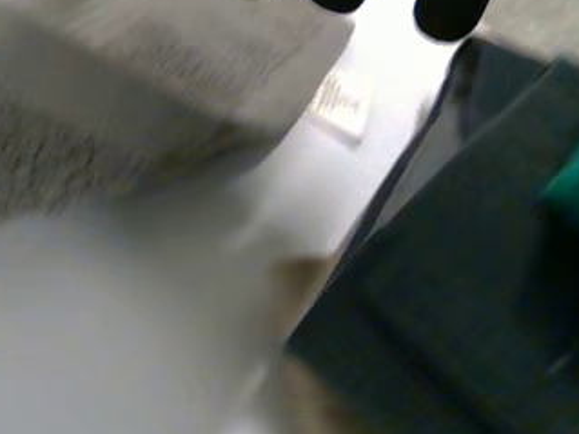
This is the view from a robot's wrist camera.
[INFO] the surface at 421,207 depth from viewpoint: 14.3 centimetres
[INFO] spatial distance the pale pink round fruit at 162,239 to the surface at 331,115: Pale pink round fruit not found
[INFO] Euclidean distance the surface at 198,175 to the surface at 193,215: 1.7 centimetres
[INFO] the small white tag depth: 29.7 centimetres
